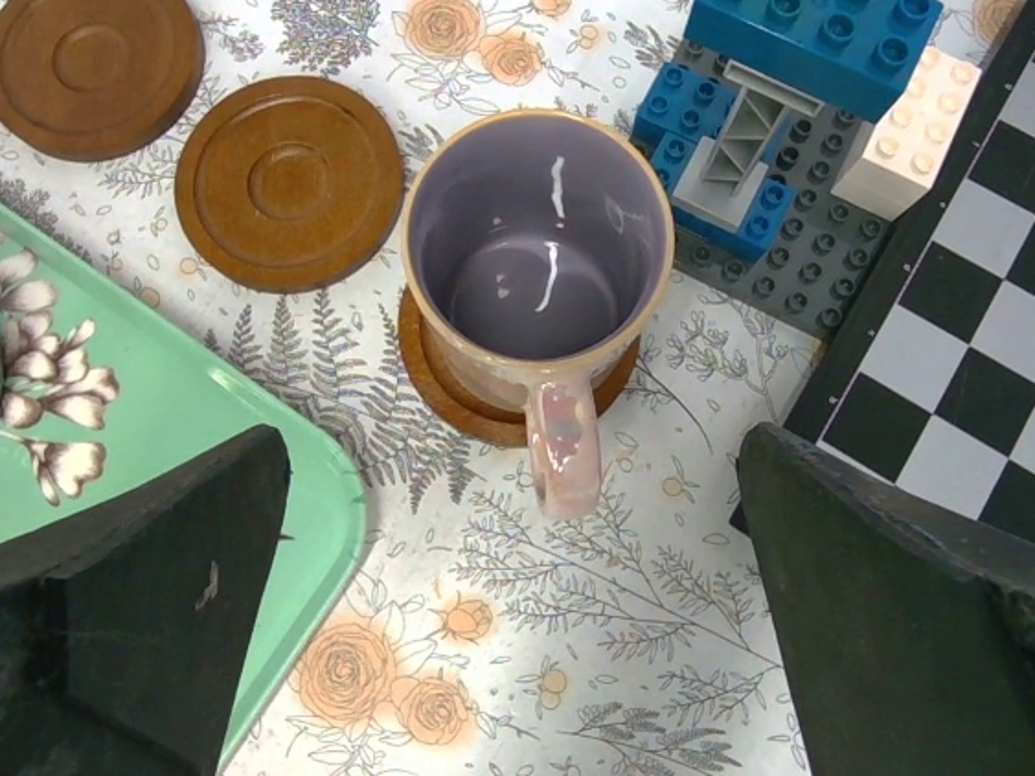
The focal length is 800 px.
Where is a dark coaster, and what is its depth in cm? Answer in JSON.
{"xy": [94, 48], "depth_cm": 40.2}
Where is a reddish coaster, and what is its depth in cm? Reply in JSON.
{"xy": [495, 425], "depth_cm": 35.0}
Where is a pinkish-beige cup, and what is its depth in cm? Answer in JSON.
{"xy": [539, 214], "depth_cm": 33.2}
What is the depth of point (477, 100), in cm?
39.8
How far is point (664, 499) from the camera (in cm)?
35.3
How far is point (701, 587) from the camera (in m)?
0.345
